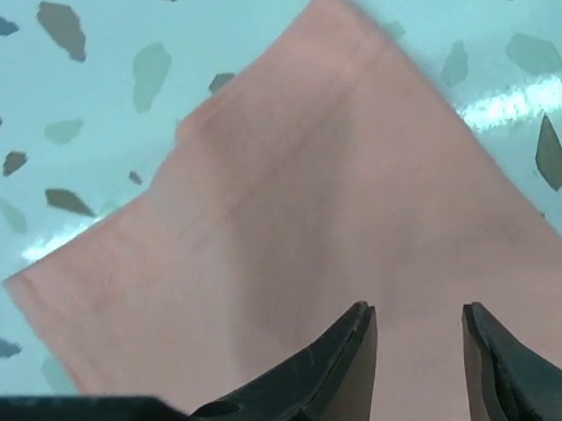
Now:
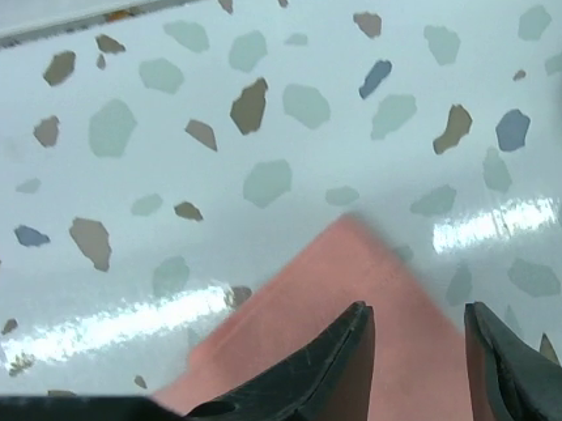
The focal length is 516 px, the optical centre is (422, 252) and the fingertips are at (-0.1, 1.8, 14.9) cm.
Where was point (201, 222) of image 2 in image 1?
[177, 3]
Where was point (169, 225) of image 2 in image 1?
[142, 7]
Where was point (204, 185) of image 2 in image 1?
out of view
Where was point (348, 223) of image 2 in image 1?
out of view
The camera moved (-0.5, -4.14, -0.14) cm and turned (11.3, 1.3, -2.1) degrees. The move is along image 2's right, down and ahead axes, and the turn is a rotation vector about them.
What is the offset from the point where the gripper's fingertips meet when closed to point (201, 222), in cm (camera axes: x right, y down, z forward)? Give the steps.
Match in image 1: (177, 3)
Lens distortion: small
Without the rotation = (177, 3) rotated by (-11.3, -1.3, 2.1) degrees = (188, 109)
Shift in y = 109 - 222 = -113 px
Pixels from centre = 109 - 252 = -143 px
Depth = (focal length × move down - pixels from centre × move ahead) / shift = (516 × (-4.14) - (-143) × (-0.14)) / (-113) = (-2136.24 - 20.02) / (-113) = -2156.26 / (-113) = 19.1 cm
Right of the camera = (x - centre x) × depth / focal length = (201 - 422) × 19.1 / 516 = -8.2 cm
Down from the camera = (y - centre y) × depth / focal length = (222 - 252) × 19.1 / 516 = -1.1 cm
From the fingertips = (right, down, depth) - fingertips = (-8.2, -1.1, 19.1) - (-0.1, 1.8, 14.9) = (-8.1, -2.9, 4.2) cm
Between the fingers? no
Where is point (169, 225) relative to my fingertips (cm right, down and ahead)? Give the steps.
Match in image 1: (142, 7)
Lens distortion: small
Without the rotation = (142, 7) rotated by (-11.3, -1.3, 2.1) degrees = (154, 111)
Shift in y = 111 - 225 = -114 px
Pixels from centre = 111 - 252 = -141 px
Depth = (focal length × move down - pixels from centre × move ahead) / shift = (516 × (-4.14) - (-141) × (-0.14)) / (-114) = (-2136.24 - 19.74) / (-114) = -2155.98 / (-114) = 18.9 cm
Right of the camera = (x - centre x) × depth / focal length = (169 - 422) × 18.9 / 516 = -9.3 cm
Down from the camera = (y - centre y) × depth / focal length = (225 - 252) × 18.9 / 516 = -1.0 cm
From the fingertips = (right, down, depth) - fingertips = (-9.3, -1.0, 18.9) - (-0.1, 1.8, 14.9) = (-9.2, -2.8, 4.0) cm
Between the fingers? no
